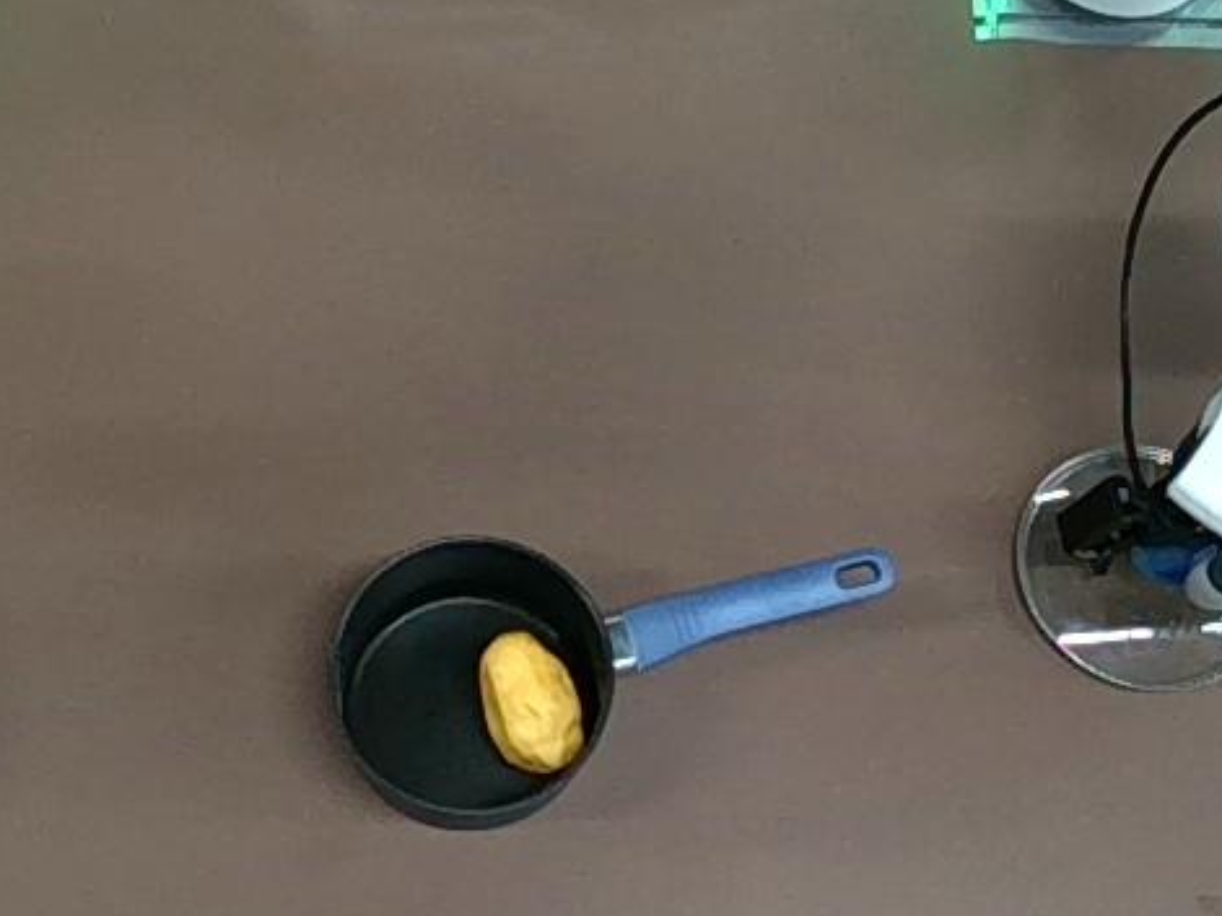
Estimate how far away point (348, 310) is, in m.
1.176
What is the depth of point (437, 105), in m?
1.216
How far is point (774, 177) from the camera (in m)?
1.207
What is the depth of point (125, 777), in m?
1.069
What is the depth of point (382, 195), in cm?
120.5
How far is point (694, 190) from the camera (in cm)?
120.3
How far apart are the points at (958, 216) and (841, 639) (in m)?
0.330
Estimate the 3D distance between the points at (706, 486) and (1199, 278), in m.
0.385
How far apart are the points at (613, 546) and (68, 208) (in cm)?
45.4
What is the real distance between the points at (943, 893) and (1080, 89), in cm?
60.3
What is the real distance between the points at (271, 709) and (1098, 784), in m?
0.525
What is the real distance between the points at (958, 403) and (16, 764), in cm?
67.1
